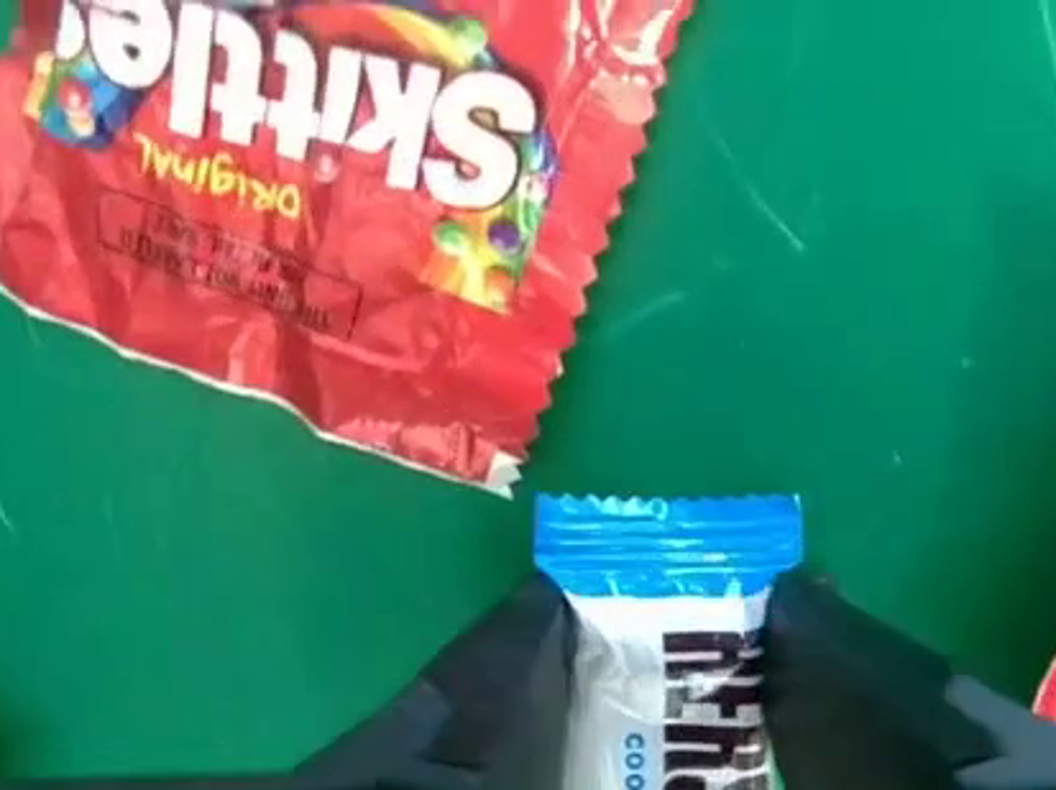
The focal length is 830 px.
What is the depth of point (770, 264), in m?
0.098
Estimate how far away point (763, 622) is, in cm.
9.5
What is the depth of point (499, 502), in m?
0.104
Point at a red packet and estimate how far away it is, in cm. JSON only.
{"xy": [287, 190], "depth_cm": 9.3}
